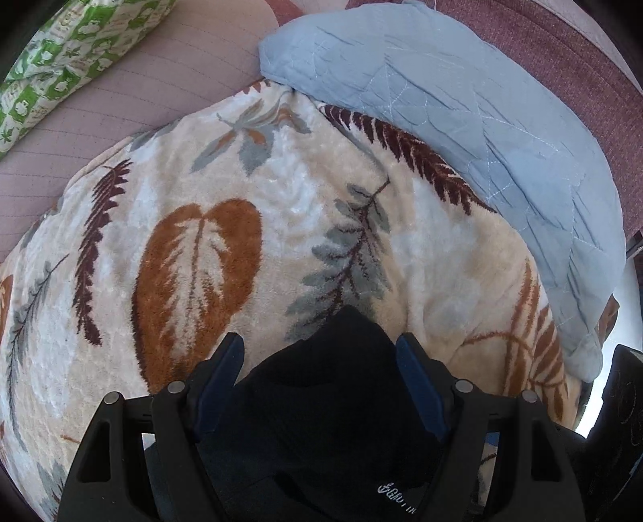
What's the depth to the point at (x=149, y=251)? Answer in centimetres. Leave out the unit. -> 16.6
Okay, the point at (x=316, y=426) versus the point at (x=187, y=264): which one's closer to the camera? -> point at (x=316, y=426)
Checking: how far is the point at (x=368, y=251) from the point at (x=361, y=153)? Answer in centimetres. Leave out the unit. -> 11.2
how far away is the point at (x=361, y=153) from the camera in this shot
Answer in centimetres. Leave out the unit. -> 22.3
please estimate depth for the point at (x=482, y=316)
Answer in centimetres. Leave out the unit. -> 14.3
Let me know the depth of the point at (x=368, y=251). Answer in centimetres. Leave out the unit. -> 17.6
